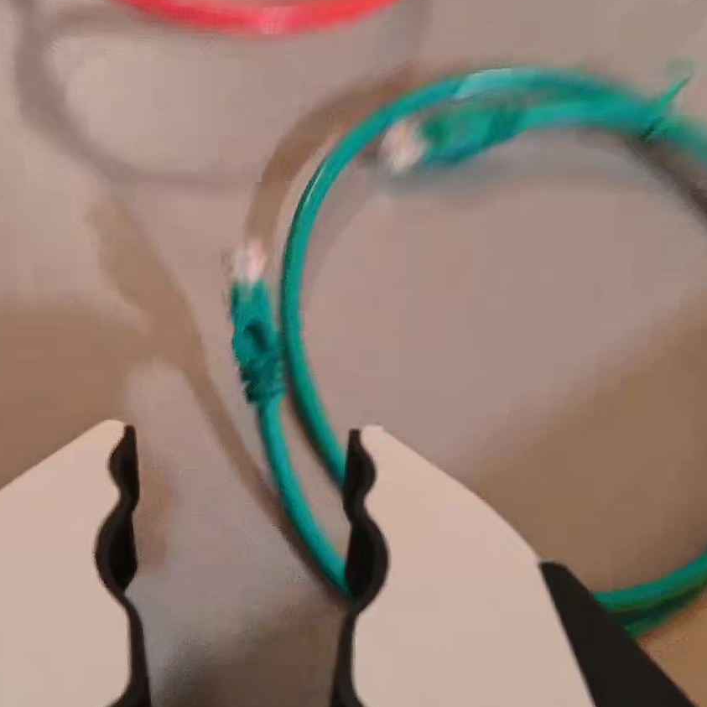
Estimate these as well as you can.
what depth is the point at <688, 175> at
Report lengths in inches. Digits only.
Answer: 9.9
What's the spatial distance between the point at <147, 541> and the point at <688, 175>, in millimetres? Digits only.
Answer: 205
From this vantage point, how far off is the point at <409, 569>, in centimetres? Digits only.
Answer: 9.1
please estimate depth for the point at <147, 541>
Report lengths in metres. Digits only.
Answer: 0.173
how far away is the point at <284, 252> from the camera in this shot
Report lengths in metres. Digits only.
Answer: 0.211
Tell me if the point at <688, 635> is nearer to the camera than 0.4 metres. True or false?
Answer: true
